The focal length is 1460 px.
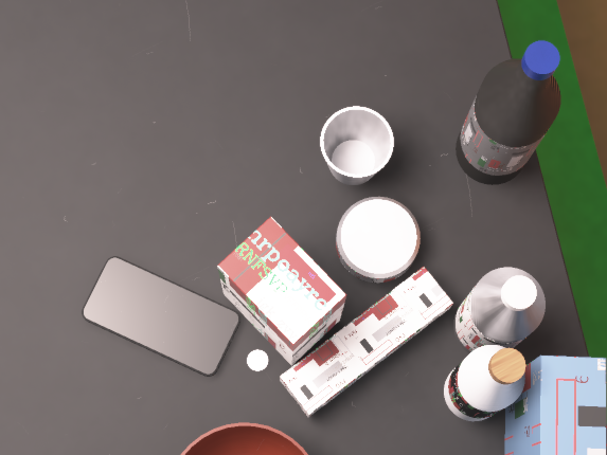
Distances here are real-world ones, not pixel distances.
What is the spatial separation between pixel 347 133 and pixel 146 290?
263 millimetres

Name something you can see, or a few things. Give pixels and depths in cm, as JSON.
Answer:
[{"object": "coin", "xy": [257, 360], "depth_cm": 147.8}, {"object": "bottle", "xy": [510, 115], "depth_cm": 132.2}, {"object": "can", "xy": [377, 239], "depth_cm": 147.3}, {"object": "phone", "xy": [161, 315], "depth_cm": 148.0}]

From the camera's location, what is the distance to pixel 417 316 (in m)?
1.454

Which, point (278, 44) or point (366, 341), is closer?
point (366, 341)

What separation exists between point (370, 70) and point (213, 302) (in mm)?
299

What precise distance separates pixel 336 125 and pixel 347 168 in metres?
0.063

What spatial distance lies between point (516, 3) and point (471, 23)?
1035 millimetres

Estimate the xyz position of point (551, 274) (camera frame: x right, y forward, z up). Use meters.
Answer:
(0.256, 1.504, -0.049)

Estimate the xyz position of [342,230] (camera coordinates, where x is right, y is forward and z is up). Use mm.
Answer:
(40, 1474, -3)

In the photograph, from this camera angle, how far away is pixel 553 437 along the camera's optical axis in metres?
1.266

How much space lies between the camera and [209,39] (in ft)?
5.090

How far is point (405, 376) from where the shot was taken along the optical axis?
148.0 cm

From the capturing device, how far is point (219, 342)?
1475 mm

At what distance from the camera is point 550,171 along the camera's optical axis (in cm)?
249.8

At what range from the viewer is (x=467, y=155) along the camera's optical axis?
58.08 inches

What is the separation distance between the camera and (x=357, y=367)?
144.2cm
